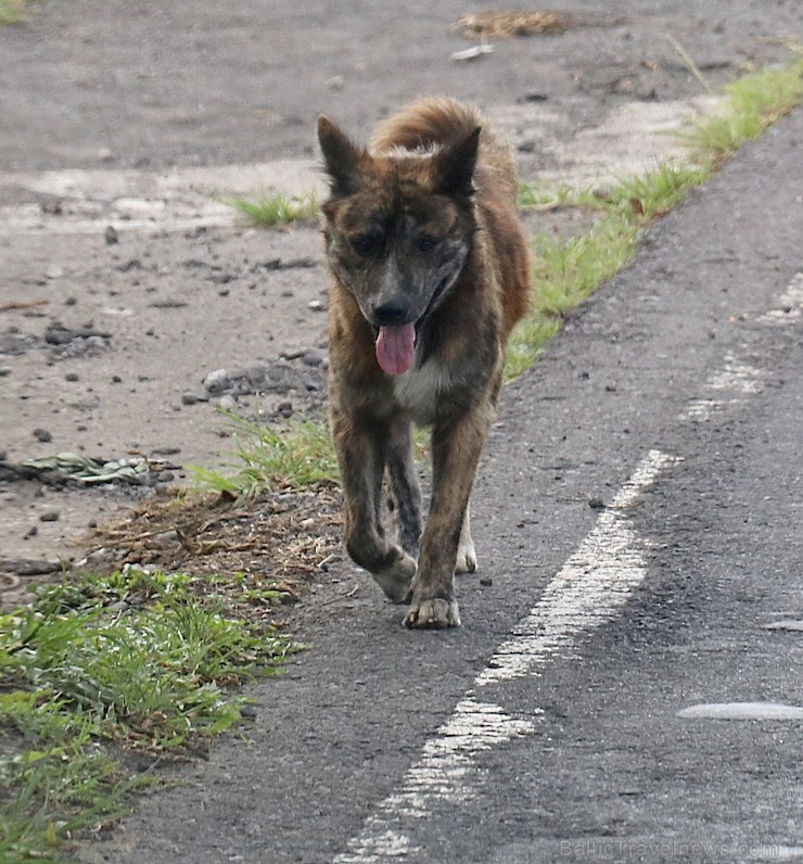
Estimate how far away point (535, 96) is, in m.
27.125
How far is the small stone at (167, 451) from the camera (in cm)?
1509.4
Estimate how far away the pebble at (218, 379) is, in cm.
1673.4
